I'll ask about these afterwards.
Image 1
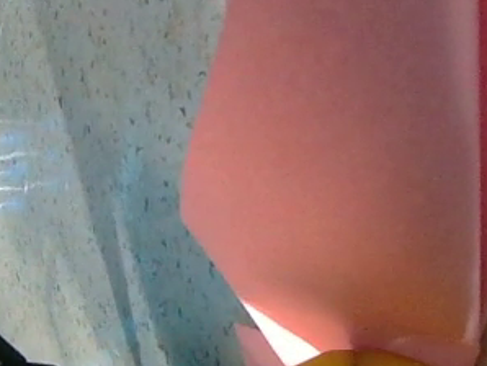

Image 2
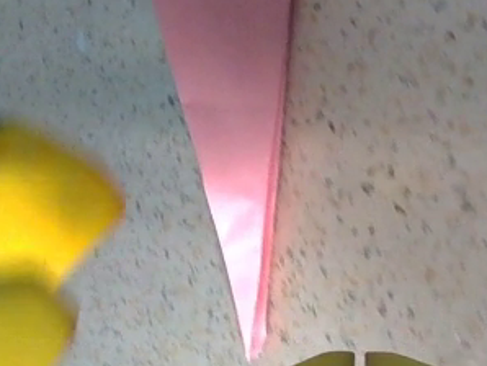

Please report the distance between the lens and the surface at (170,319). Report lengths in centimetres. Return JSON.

{"result_cm": 26.8}

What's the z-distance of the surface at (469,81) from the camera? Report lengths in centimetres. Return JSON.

{"result_cm": 14.8}

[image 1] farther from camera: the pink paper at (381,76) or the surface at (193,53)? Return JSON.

{"result": "surface at (193,53)"}

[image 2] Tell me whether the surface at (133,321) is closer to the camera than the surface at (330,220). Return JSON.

{"result": false}

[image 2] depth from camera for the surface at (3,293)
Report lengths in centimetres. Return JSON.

{"result_cm": 11.0}

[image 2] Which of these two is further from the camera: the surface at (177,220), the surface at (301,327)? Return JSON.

{"result": "surface at (177,220)"}

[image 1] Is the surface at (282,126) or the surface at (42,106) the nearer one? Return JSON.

{"result": "surface at (282,126)"}

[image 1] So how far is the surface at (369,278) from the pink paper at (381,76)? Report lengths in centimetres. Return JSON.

{"result_cm": 3.0}

